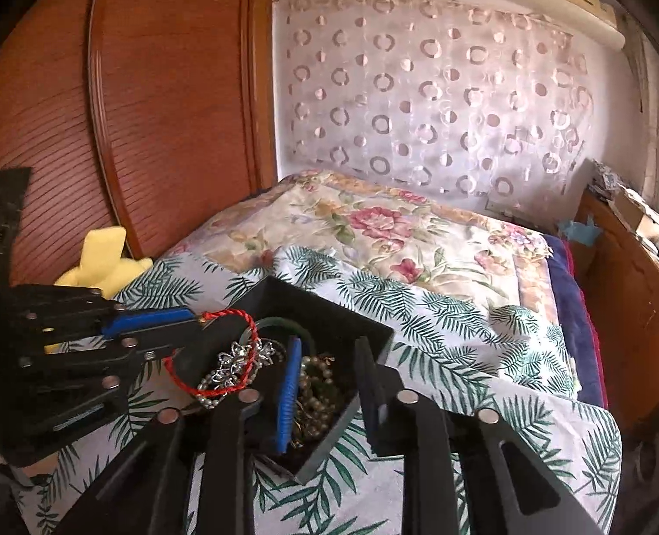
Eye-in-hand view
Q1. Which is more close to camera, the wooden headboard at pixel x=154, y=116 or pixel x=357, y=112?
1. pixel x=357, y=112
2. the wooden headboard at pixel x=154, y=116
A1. 2

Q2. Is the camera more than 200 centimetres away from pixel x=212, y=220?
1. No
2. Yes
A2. 1

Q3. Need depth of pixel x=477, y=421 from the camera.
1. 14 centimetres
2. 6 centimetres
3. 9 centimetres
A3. 2

